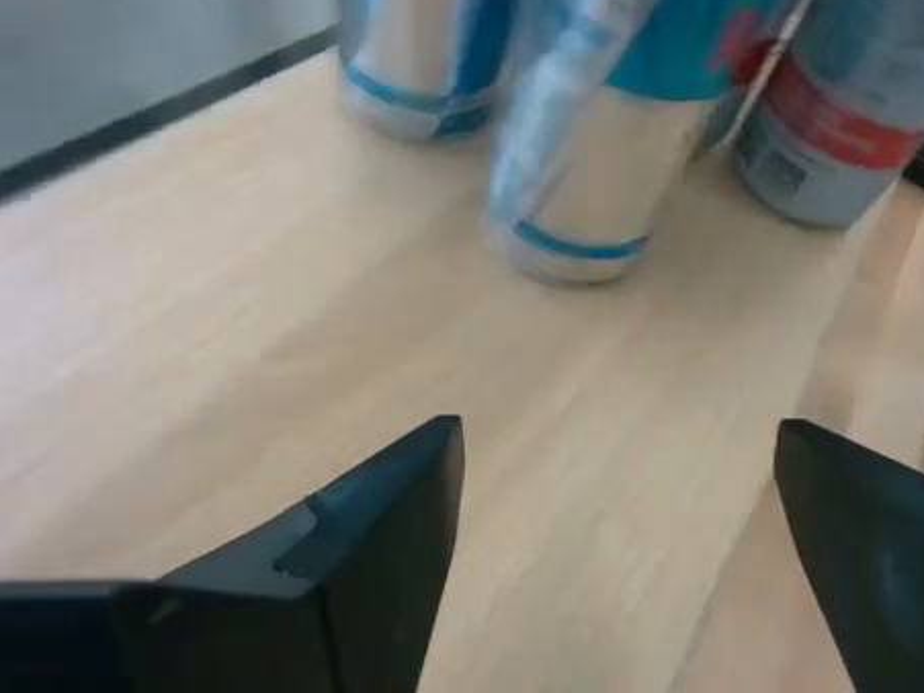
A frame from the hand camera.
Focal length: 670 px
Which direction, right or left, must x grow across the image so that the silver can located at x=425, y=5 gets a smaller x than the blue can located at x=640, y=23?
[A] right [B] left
[A]
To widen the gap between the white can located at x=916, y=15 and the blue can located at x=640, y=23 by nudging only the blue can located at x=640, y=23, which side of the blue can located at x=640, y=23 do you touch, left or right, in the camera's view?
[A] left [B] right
[B]
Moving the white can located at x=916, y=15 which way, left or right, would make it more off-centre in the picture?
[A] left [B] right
[B]
